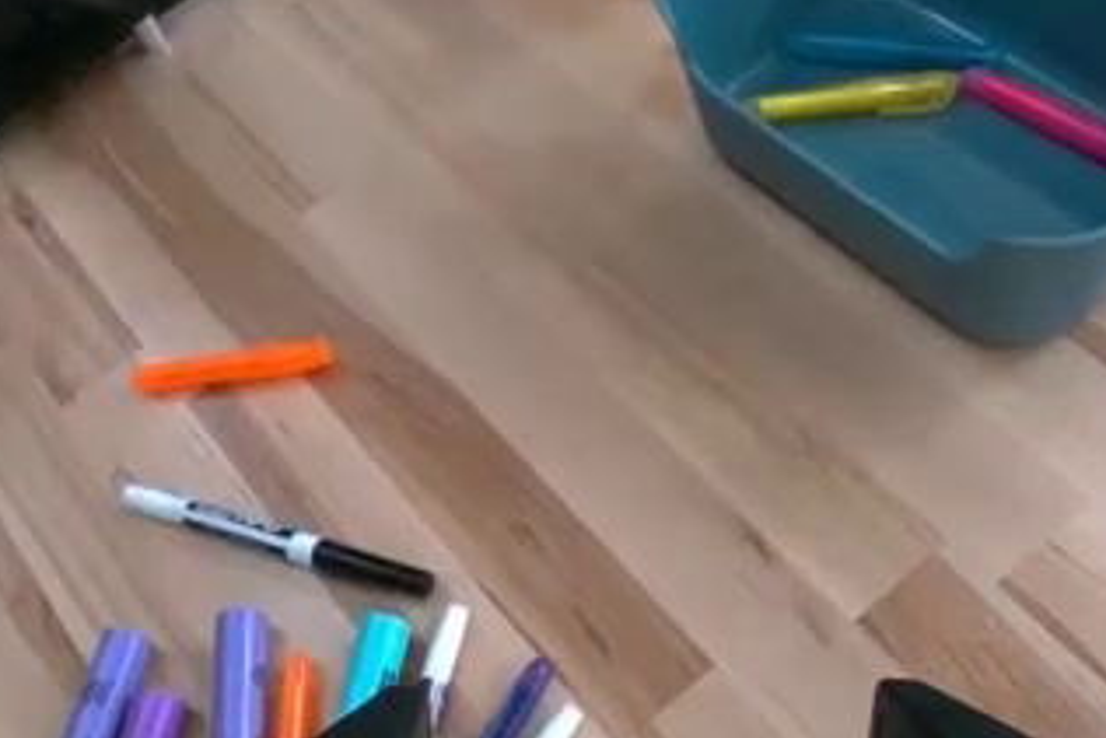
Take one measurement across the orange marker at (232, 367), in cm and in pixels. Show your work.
True span ≈ 9.1 cm
Endpoints: (130, 382), (335, 354)
Span in the image = √((335 − 130)² + (382 − 354)²) = 207 px
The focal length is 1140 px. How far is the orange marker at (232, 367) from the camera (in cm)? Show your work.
Distance = focal length × true span ÷ span in the image = 1140 × 9.1 ÷ 207 = 50.1 cm
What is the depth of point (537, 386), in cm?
44.6
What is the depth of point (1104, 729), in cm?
35.3
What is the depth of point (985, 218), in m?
0.441
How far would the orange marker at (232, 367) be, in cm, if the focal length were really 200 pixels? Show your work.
Distance = focal length × true span ÷ span in the image = 200 × 9.1 ÷ 207 = 8.8 cm
